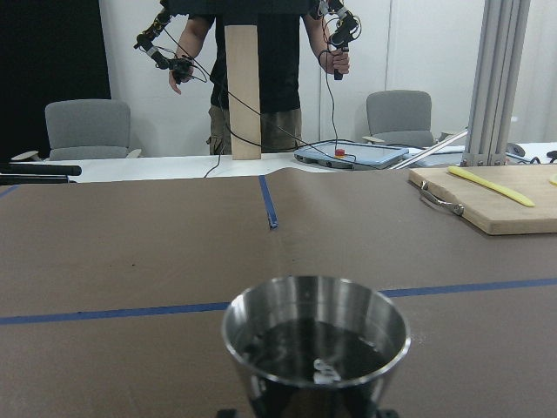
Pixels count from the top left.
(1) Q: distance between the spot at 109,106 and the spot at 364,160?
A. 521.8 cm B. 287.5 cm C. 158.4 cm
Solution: C.
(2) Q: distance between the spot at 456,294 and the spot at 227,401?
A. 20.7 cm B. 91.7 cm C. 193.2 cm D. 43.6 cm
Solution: A.
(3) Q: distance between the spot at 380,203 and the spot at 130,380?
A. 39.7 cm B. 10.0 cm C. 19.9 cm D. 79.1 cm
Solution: A.
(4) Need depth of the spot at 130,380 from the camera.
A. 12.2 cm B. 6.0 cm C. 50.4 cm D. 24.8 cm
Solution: D.
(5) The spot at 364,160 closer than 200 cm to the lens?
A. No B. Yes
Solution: B.
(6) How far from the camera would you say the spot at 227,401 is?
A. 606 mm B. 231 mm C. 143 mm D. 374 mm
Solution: B.
